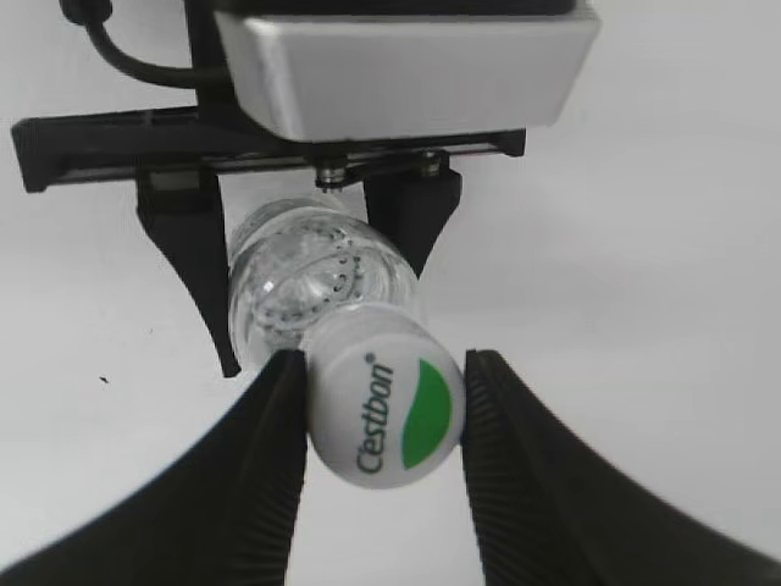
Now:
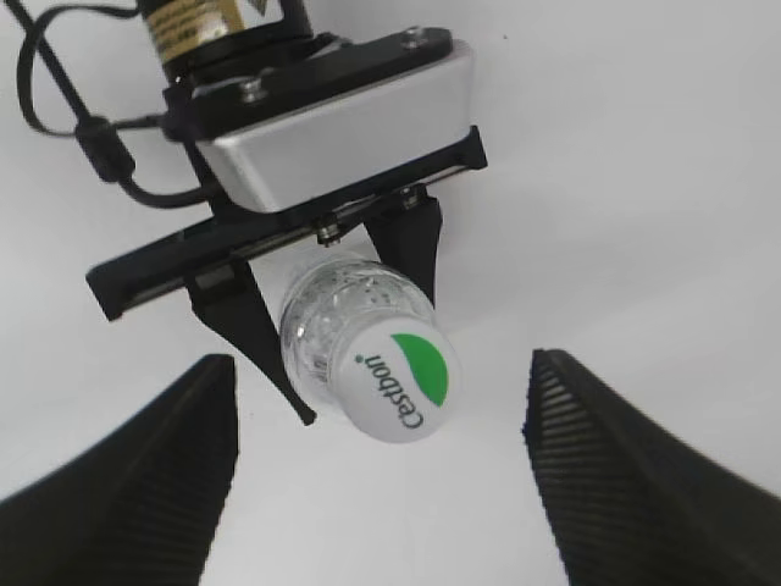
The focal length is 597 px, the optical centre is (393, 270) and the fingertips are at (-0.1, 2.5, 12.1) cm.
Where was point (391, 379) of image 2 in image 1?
[383, 403]
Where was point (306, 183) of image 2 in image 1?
[349, 117]
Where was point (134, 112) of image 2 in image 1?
out of view
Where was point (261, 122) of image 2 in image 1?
[318, 17]
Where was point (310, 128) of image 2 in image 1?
[378, 46]
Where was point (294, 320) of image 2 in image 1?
[262, 266]
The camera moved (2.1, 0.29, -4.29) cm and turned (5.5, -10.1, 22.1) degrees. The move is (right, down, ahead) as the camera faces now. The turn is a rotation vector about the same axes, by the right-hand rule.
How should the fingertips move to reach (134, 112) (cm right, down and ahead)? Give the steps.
Same point in image 1: out of view, so can't triangulate
Depth ≈ 28.9 cm
Right of the camera = (x - centre x) * depth / focal length = (134 - 393) * 28.9 / 597 = -12.5 cm
Down from the camera = (y - centre y) * depth / focal length = (112 - 270) * 28.9 / 597 = -7.6 cm
Offset = (right, down, depth) - fingertips = (-12.5, -7.6, 28.9) - (-0.1, 2.5, 12.1) = (-12.4, -10.1, 16.8) cm
Would closing now pinch that exact spot? no
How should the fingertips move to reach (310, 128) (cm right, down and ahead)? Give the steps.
Same point in image 1: (378, 46)
Lens distortion: small
Without the rotation = (378, 46) rotated by (-5.5, 10.1, -22.1) degrees = (410, 110)
Parallax in x = 410 - 310 = 100 px
Pixels from centre = 410 - 393 = 17 px
Depth = (focal length * move right - pixels from centre * move ahead) / parallax = (597 * 2.1 - 17 * (-4.29)) / 100 = (1253.7 - (-72.93)) / 100 = 1326.63 / 100 = 13.3 cm
Right of the camera = (x - centre x) * depth / focal length = (310 - 393) * 13.3 / 597 = -1.8 cm
Down from the camera = (y - centre y) * depth / focal length = (128 - 270) * 13.3 / 597 = -3.2 cm
Offset = (right, down, depth) - fingertips = (-1.8, -3.2, 13.3) - (-0.1, 2.5, 12.1) = (-1.7, -5.7, 1.2) cm
Would closing now pinch that exact spot? no
